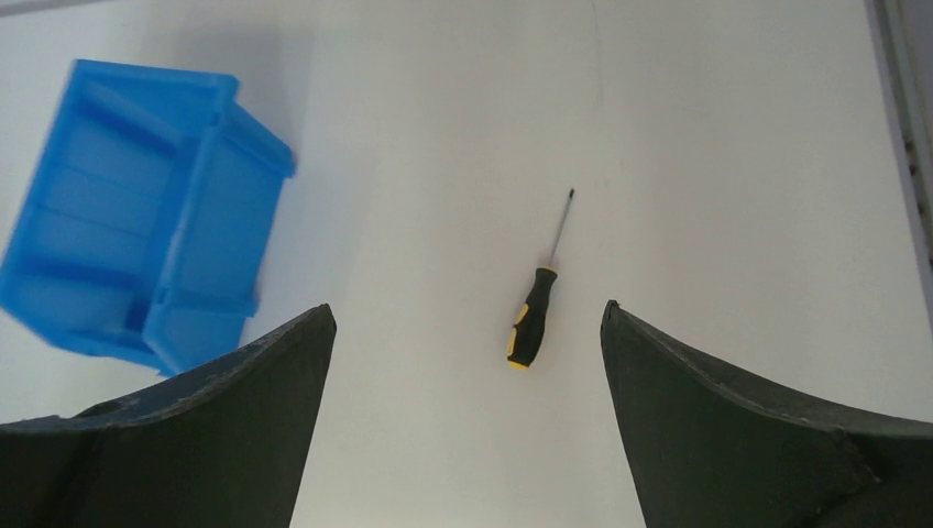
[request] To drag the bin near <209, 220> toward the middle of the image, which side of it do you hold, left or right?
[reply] right
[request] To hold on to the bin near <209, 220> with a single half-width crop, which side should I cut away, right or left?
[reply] right
